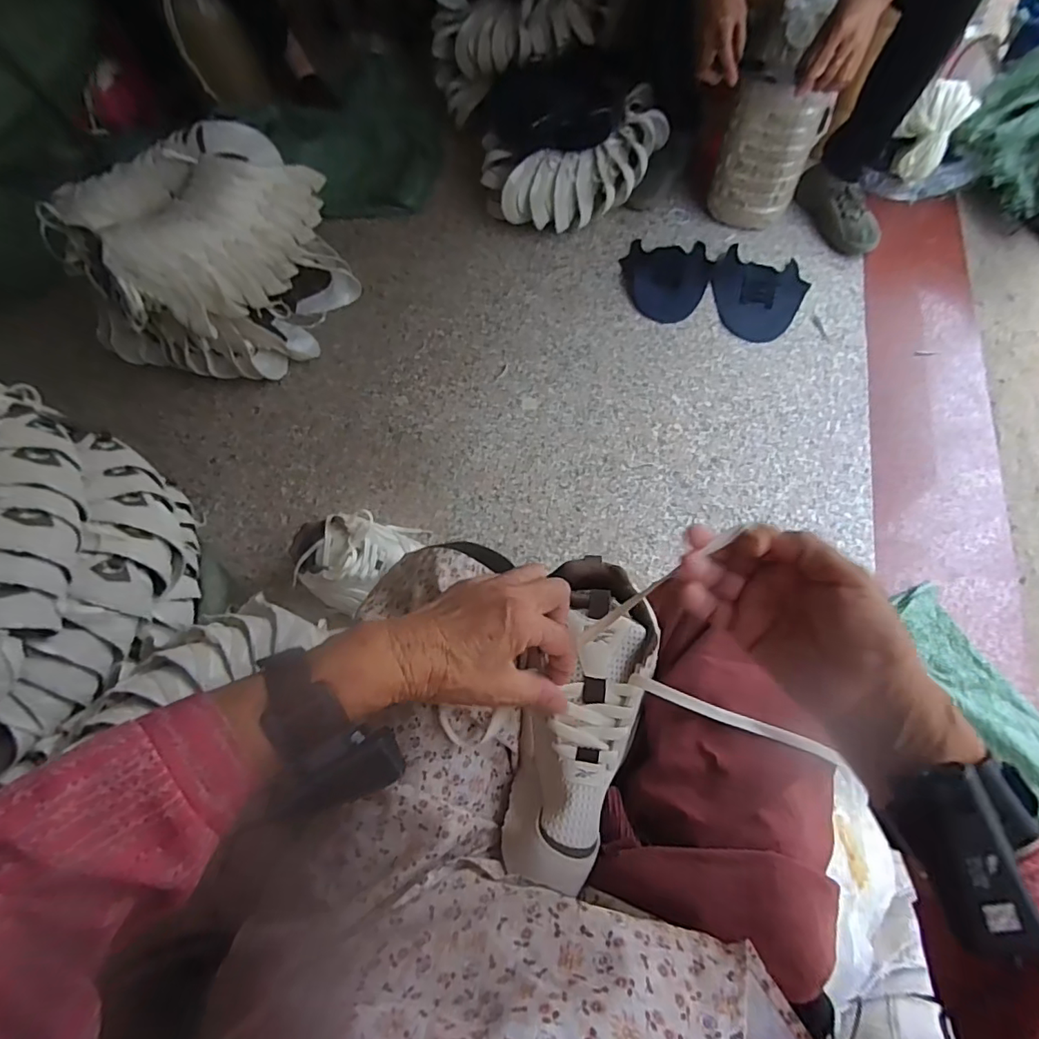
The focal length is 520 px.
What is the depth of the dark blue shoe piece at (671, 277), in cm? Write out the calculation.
Opposite edges: (619, 265), (713, 265)
Real size ≈ 20.5 cm
Size in pixels = 713 - 619 = 94 px
Depth = focal length × real size / size in pixels = 520 × 20.5 / 94 = 113.4 cm
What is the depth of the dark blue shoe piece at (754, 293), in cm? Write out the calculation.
Opposite edges: (710, 286), (810, 286)
Real size ≈ 21.0 cm
Size in pixels = 810 - 710 = 100 px
Depth = focal length × real size / size in pixels = 520 × 21.0 / 100 = 109.2 cm
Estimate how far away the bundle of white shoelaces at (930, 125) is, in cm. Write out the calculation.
Opposite edges: (964, 80), (898, 178)
Real size ≈ 26.4 cm
Size in pixels = √((964 - 898)² + (178 - 80)²) = 118 px
Depth = focal length × real size / size in pixels = 520 × 26.4 / 118 = 116.3 cm
